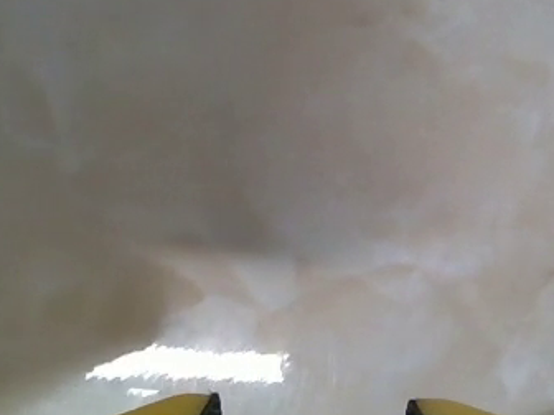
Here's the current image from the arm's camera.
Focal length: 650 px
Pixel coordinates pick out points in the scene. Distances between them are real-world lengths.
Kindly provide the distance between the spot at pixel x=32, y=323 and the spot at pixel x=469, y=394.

9.4 centimeters

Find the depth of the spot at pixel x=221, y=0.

9.2 centimeters

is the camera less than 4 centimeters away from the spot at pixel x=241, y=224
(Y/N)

N

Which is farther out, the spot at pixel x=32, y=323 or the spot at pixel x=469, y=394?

the spot at pixel x=469, y=394

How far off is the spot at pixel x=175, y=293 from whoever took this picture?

10.5 centimeters

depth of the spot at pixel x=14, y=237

9.2 centimeters

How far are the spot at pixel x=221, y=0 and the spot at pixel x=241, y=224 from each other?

3.5 centimeters

